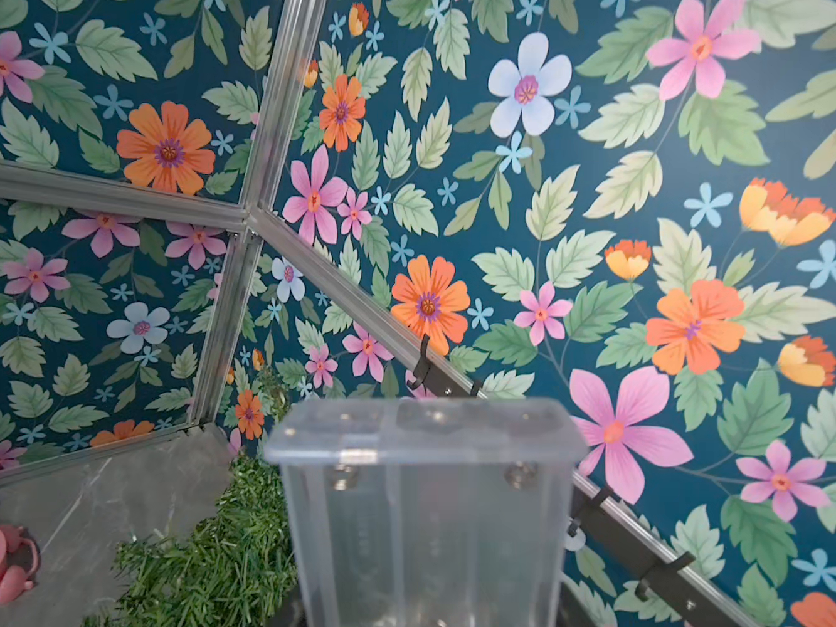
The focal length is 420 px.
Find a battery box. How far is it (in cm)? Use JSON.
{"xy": [423, 521], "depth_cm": 7.2}
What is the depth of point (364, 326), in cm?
54.9
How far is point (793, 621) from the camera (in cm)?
35.5
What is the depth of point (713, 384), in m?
0.360
